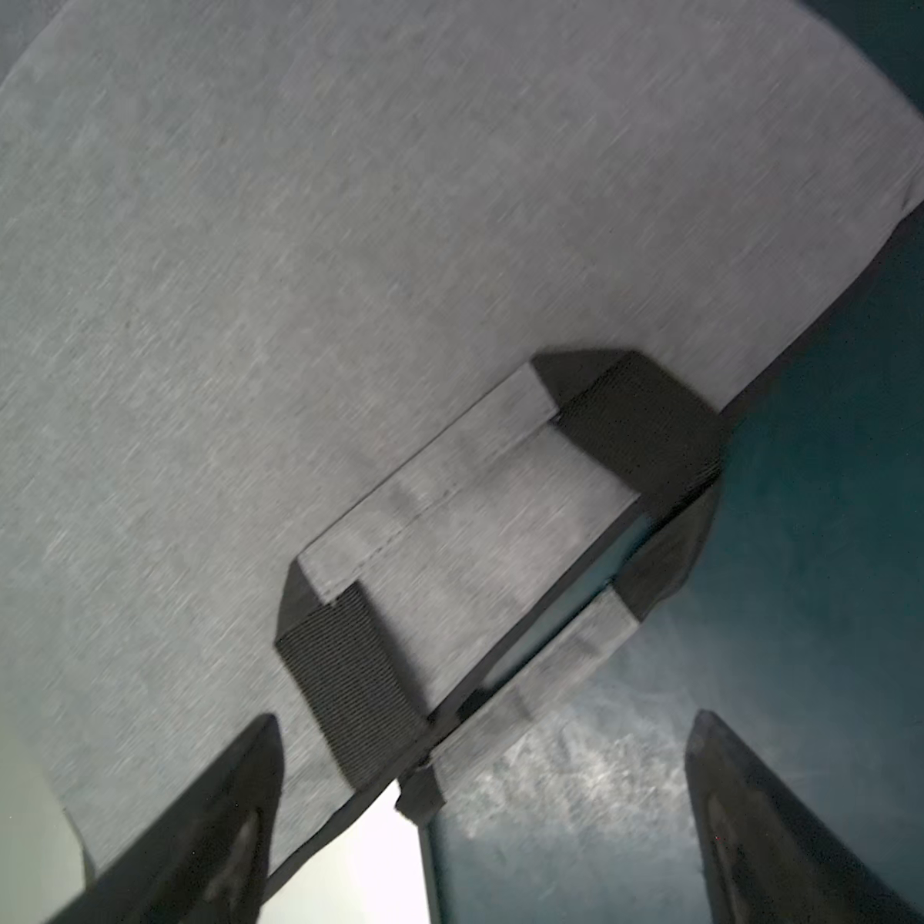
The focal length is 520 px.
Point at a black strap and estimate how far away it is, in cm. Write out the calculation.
Position in the image: (334, 646)
Edges: (301, 690), (389, 644)
Span in pixels = √((389 - 301)² + (690 - 644)²) = 99 px
True span ≈ 3.6 cm
Distance from the camera = focal length · true span / span in pixels = 520 · 3.6 / 99 = 18.9 cm
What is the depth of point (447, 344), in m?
0.182
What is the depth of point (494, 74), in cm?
18.2
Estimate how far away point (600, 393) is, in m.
0.174
